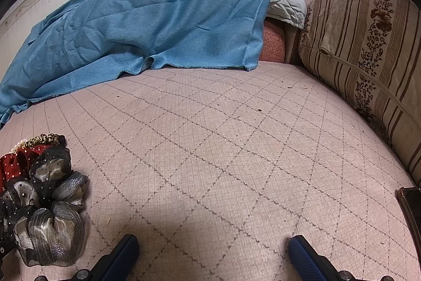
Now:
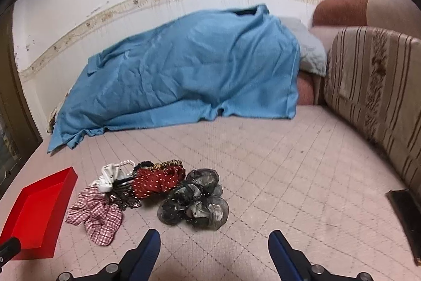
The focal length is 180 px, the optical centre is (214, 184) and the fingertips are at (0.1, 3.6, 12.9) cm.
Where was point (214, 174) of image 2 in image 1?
[62, 160]
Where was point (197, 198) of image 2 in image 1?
[28, 209]
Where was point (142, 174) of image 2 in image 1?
out of view
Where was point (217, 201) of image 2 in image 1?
[64, 212]
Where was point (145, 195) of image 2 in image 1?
out of view
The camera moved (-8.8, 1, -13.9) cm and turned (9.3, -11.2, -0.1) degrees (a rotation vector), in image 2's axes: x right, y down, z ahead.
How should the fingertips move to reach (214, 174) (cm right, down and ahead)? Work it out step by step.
In image 1: (62, 160)
Lens distortion: too large to triangulate
Depth ≈ 25.1 cm
Right of the camera = (x - centre x) · depth / focal length = (214 - 214) · 25.1 / 180 = 0.0 cm
Down from the camera = (y - centre y) · depth / focal length = (174 - 184) · 25.1 / 180 = -1.4 cm
Offset = (right, down, depth) - fingertips = (0.0, -1.4, 25.1) - (0.1, 3.6, 12.9) = (-0.1, -5.0, 12.2) cm
Between the fingers? no
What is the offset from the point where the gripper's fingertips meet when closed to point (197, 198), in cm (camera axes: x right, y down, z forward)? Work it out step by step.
In image 1: (28, 209)
Lens distortion: too large to triangulate
Depth ≈ 22.2 cm
Right of the camera = (x - centre x) · depth / focal length = (197 - 214) · 22.2 / 180 = -2.1 cm
Down from the camera = (y - centre y) · depth / focal length = (198 - 184) · 22.2 / 180 = 1.7 cm
Offset = (right, down, depth) - fingertips = (-2.1, 1.7, 22.2) - (0.1, 3.6, 12.9) = (-2.2, -1.9, 9.3) cm
Between the fingers? no
